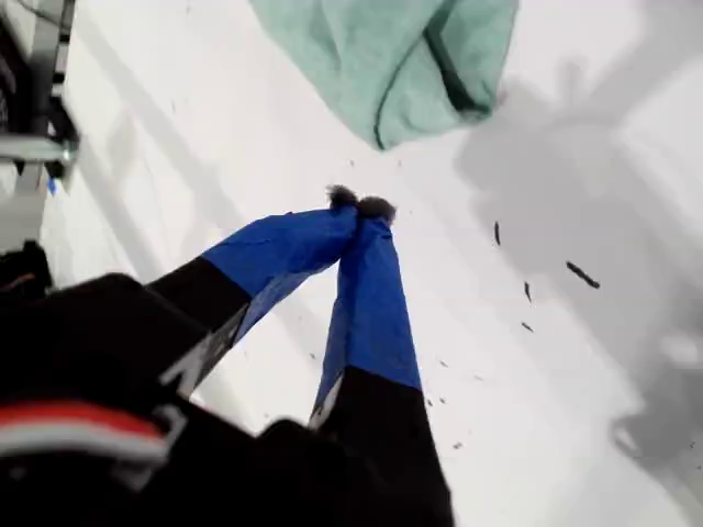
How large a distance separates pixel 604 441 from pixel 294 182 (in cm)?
25.8

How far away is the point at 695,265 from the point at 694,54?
0.269ft

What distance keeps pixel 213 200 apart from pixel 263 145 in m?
0.093

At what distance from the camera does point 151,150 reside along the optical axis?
56.7cm

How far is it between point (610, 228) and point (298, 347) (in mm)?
253

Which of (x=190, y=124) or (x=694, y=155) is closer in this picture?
(x=694, y=155)

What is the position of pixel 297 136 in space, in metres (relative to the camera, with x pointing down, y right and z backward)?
(-0.092, -0.037, -0.389)

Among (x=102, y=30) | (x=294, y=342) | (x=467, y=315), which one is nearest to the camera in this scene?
(x=467, y=315)

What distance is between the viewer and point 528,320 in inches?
10.79

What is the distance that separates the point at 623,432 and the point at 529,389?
4.6 centimetres

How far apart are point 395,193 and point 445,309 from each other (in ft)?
0.248

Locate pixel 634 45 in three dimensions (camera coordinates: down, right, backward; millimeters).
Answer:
(-89, 117, -223)

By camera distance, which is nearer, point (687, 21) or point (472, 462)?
point (687, 21)

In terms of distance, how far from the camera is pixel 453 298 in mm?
307

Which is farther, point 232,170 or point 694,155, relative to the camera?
point 232,170

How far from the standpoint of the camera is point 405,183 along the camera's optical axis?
321 millimetres

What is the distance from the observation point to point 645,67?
0.221 meters

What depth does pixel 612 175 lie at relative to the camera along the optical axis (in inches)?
9.29

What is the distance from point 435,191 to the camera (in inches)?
12.05

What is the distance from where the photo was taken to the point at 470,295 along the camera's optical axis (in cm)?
29.8

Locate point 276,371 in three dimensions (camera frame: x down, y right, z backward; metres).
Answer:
(0.090, -0.060, -0.449)

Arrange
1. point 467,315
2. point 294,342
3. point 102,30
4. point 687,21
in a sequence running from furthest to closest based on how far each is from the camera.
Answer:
point 102,30
point 294,342
point 467,315
point 687,21

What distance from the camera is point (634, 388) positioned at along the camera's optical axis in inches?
9.50
